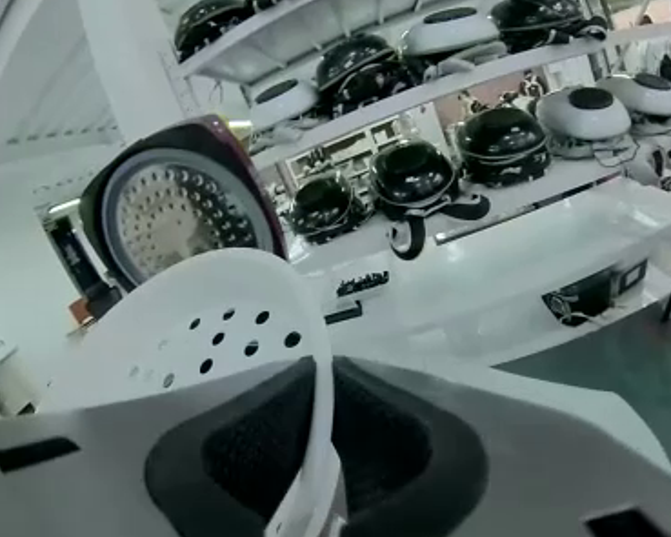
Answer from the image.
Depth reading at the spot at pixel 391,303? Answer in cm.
129.2 centimetres
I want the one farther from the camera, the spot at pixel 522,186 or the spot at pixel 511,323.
The spot at pixel 511,323
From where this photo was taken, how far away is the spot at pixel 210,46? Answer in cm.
68.6 centimetres
